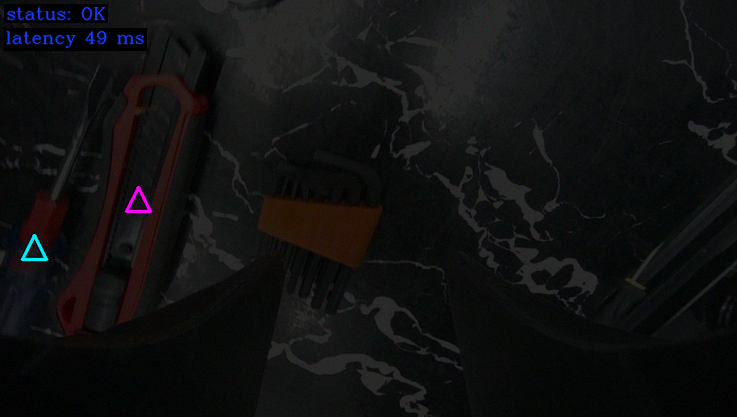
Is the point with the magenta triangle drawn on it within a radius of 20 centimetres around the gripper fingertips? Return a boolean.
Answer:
true
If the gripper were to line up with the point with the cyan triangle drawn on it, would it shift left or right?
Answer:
left
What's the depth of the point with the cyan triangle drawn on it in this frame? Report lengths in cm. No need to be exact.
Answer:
15 centimetres
